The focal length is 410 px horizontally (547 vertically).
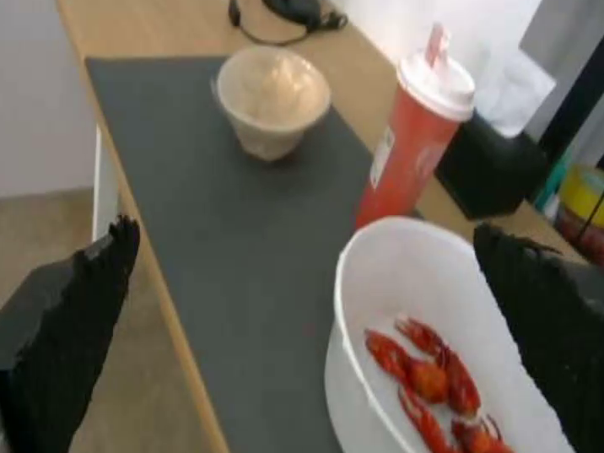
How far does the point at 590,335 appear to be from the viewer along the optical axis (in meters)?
0.086

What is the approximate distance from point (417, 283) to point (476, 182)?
0.268 m

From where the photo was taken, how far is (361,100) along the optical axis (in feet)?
2.672

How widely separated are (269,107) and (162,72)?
0.178 metres

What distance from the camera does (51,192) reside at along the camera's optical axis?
1344mm

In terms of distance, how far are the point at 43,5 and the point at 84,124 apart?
28.1cm

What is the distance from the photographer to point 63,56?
120.6 centimetres

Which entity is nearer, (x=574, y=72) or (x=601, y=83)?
(x=601, y=83)

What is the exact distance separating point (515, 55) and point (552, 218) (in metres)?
0.406

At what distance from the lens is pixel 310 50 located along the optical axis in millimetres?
879

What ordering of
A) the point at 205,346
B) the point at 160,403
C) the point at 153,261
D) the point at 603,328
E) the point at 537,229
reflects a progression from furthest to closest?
1. the point at 160,403
2. the point at 537,229
3. the point at 153,261
4. the point at 205,346
5. the point at 603,328

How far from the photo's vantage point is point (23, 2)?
1083 mm

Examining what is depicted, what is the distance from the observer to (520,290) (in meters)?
0.106

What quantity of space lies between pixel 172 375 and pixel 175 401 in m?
0.062

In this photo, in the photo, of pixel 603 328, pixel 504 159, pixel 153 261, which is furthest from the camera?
pixel 504 159

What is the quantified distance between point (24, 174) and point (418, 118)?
4.471 feet

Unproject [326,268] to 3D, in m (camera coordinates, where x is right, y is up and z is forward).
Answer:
(0.029, -0.039, 0.503)

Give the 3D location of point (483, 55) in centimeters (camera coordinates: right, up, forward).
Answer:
(35.2, 25.0, 82.2)

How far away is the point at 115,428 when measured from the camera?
3.295 ft

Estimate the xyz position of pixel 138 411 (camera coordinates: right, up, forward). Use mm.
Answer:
(-431, -366, 1047)

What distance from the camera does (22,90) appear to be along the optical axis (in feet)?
3.904

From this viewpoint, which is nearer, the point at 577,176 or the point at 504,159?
the point at 504,159

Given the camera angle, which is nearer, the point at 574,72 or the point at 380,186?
the point at 380,186
